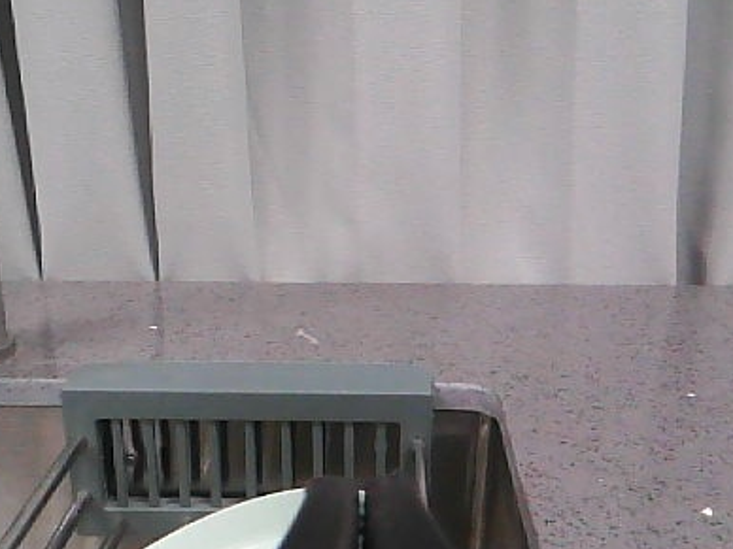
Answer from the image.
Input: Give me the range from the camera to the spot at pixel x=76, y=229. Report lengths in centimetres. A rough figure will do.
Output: The depth is 66 centimetres.
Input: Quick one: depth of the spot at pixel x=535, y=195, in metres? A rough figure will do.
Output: I'd estimate 0.64 metres.
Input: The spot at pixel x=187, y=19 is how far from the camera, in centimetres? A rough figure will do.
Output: Its depth is about 60 centimetres.
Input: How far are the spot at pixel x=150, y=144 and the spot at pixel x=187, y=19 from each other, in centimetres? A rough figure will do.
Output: Looks like 9 centimetres.
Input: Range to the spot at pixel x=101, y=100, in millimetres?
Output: That's 626 millimetres.
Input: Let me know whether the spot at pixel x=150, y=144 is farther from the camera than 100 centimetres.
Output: No.
